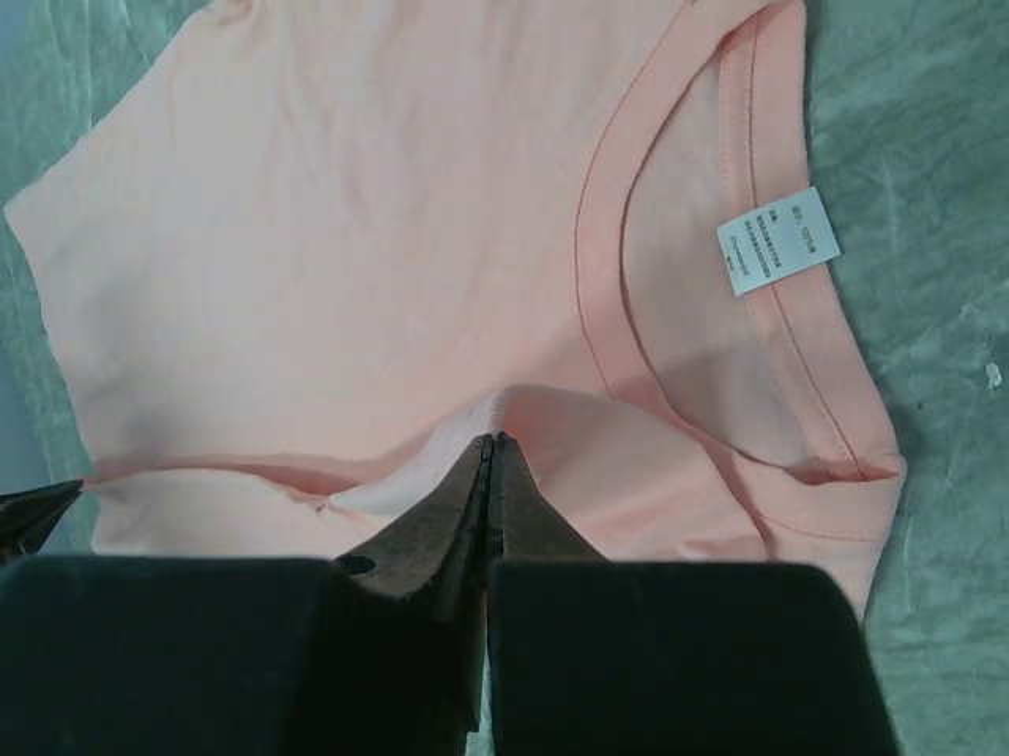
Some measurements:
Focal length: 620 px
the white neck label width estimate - 2.5 centimeters
